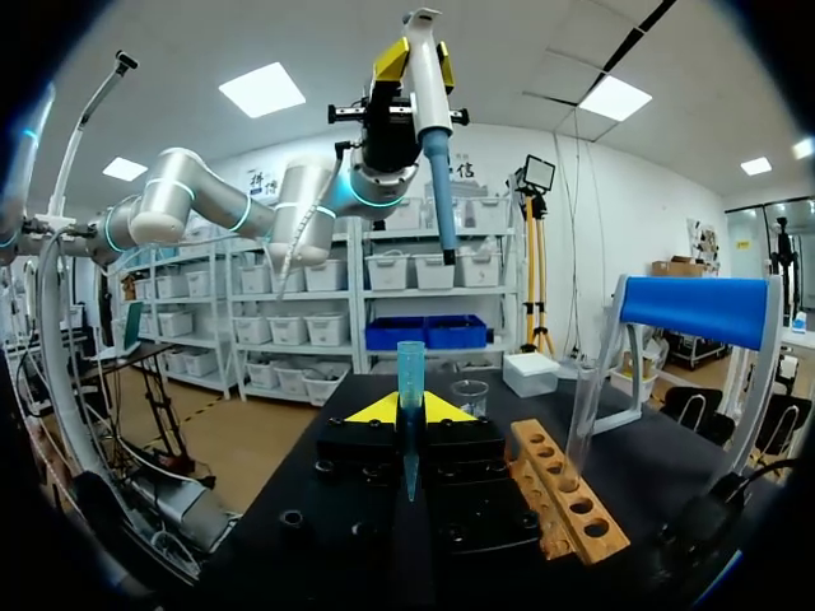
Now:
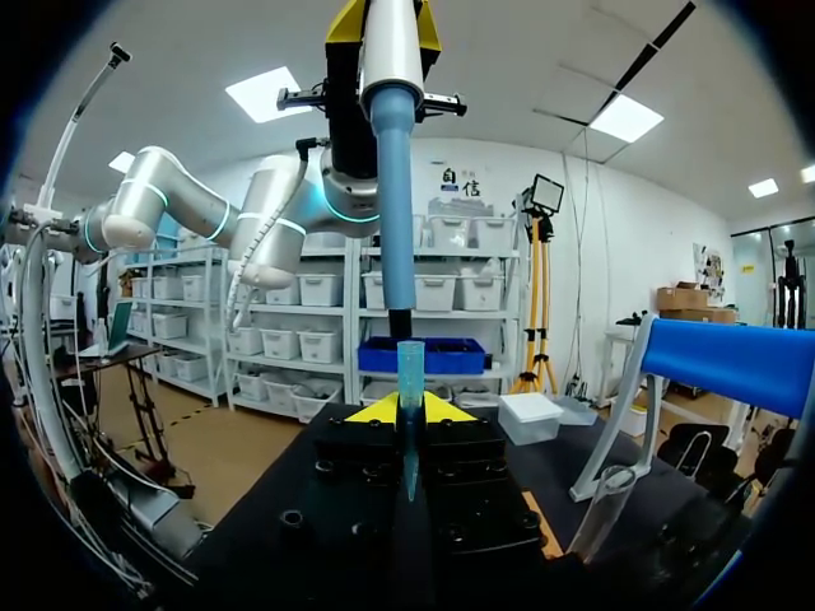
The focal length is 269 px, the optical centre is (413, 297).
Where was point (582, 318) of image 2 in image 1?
[579, 292]
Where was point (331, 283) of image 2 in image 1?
[336, 268]
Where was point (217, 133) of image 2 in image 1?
[211, 130]
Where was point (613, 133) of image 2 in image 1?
[602, 112]
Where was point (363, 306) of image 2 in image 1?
[367, 288]
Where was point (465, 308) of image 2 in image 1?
[465, 285]
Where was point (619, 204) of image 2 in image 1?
[611, 181]
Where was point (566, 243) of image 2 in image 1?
[559, 220]
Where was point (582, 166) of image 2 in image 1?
[573, 144]
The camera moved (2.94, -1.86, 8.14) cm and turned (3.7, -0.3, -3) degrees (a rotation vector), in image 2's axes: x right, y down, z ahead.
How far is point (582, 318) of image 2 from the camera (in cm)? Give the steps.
Same point in image 1: (579, 292)
Lens distortion: too large to triangulate
Depth by eye ≈ 227.3 cm
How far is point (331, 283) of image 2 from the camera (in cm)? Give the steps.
Same point in image 1: (336, 268)
Lens distortion: small
With the camera's turn undone = (336, 268) rotated by (-3.7, 0.3, 3) degrees = (339, 282)
Shift in x = 339 − 331 = 8 px, too small to triangulate
Depth by eye ≈ 185.4 cm
